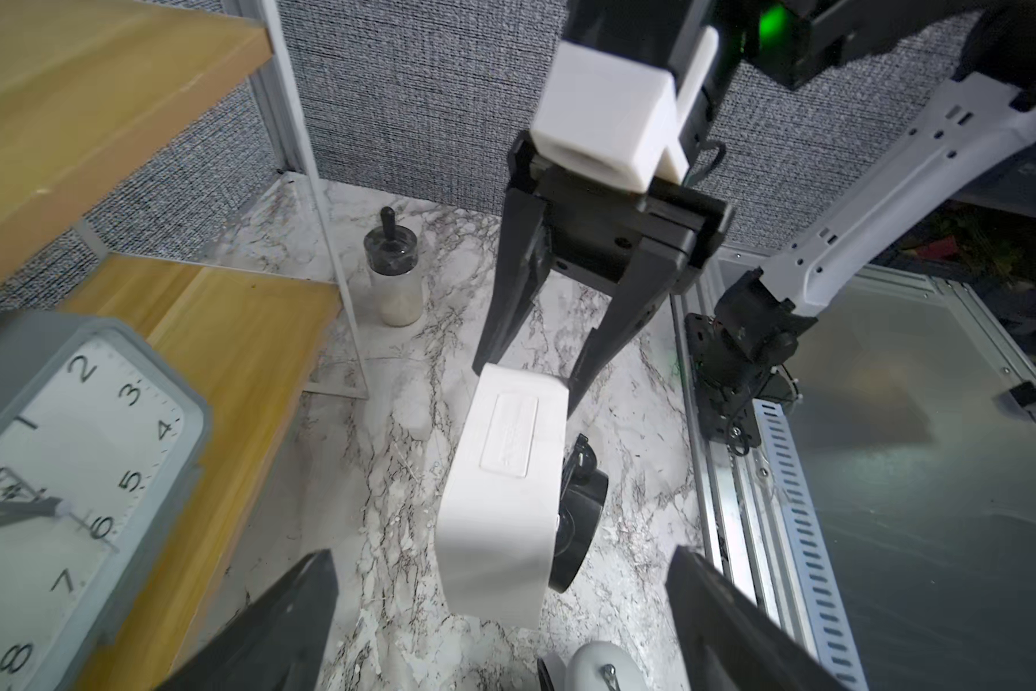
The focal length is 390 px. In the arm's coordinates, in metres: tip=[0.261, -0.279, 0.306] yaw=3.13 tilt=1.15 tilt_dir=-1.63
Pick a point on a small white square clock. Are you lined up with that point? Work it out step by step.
Small white square clock: pixel (71, 428)
Going straight down, the gripper lands at: (461, 651)
Gap right in the image ≈ -0.180 m
Gap up in the image ≈ 0.061 m
Image right, in the arm's axes = (cos(yaw), sin(yaw)) = (cos(3.13), sin(3.13)) = (-1.000, 0.012)
Image up, in the arm's axes = (-sin(yaw), cos(yaw)) = (-0.012, -1.000)
Move = gap right * image right + gap up * image up = -0.180 * (-1.000, 0.012) + 0.061 * (-0.012, -1.000) = (0.179, -0.063) m
Target = tip + move = (0.261, -0.279) + (0.179, -0.063) = (0.440, -0.342) m
Length of the move = sqrt(0.179^2 + (-0.063)^2) = 0.190 m
Lined up (within 0.02 m)? 0.190 >= 0.02, so no
